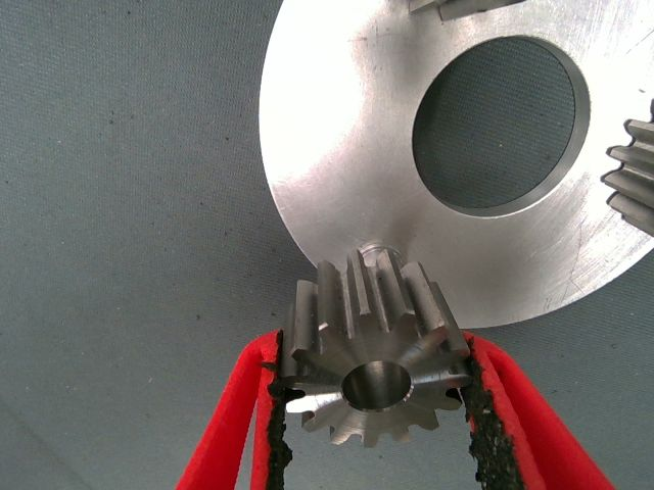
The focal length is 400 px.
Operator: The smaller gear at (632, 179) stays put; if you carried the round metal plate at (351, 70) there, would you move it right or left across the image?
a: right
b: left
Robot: a
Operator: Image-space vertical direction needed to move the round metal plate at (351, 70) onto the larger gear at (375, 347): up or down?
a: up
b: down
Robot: b
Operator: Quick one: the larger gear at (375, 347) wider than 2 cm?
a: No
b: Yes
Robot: b
